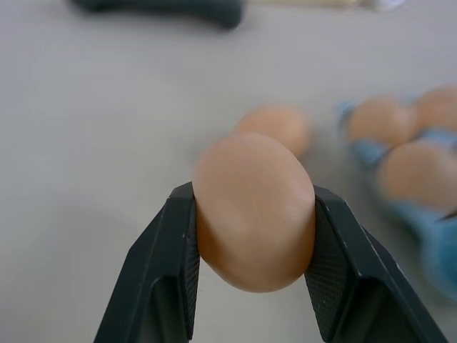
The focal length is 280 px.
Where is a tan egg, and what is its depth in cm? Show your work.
Position in the image: (254, 189)
Endpoints: (197, 216), (314, 207)
Size in pixels = √((314 - 197)² + (216 - 207)²) = 117 px
Physical size ≈ 3.2 cm
Distance = focal length × physical size / size in pixels = 280 × 3.2 / 117 = 7.7 cm
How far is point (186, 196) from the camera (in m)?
0.079
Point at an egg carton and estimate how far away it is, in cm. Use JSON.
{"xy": [435, 230], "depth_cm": 13.2}
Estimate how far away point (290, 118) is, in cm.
17.8
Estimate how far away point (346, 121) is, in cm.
18.4
